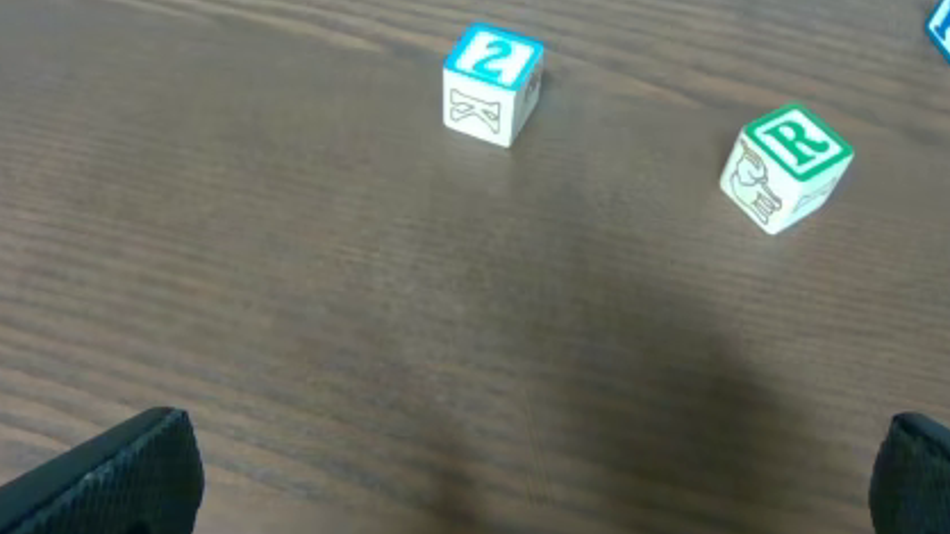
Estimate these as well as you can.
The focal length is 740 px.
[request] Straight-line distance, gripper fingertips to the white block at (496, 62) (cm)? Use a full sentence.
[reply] From the fingertips, the distance to the white block at (496, 62) comes to 18.8 centimetres.
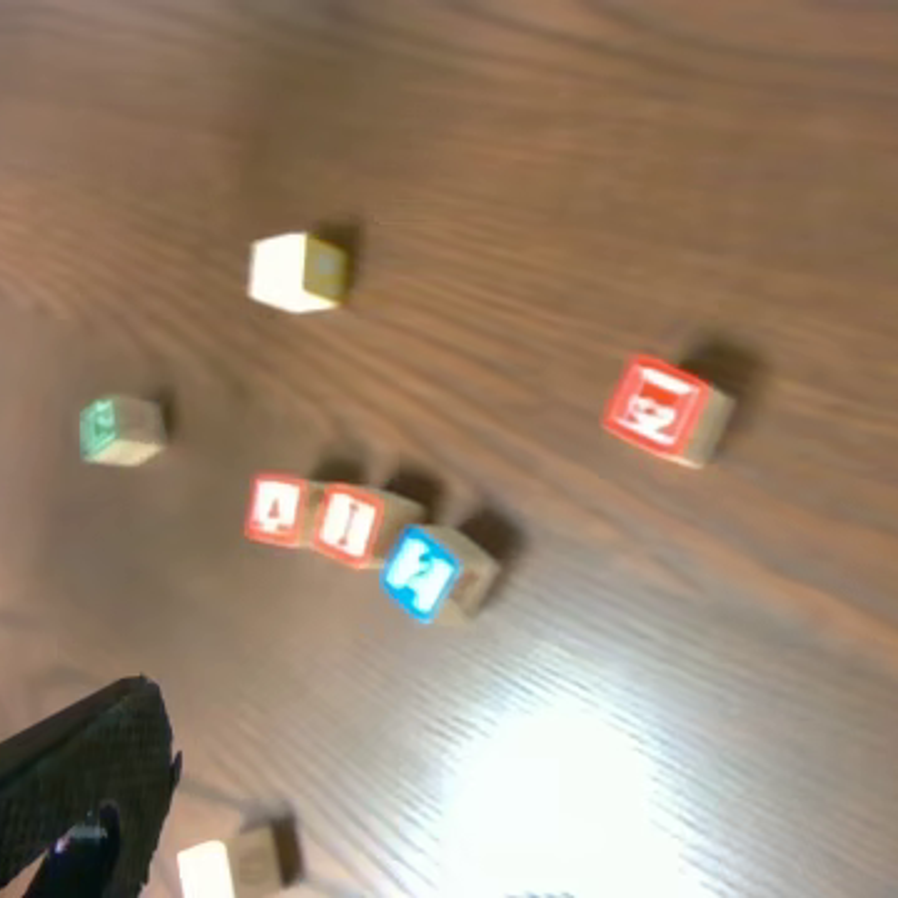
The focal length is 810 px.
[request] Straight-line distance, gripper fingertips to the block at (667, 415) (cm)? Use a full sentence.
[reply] From the fingertips, the distance to the block at (667, 415) comes to 20.0 centimetres.
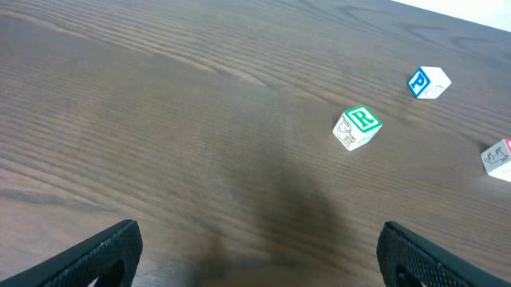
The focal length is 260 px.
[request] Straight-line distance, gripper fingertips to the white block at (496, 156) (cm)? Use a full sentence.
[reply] From the fingertips, the distance to the white block at (496, 156) comes to 30.8 centimetres.
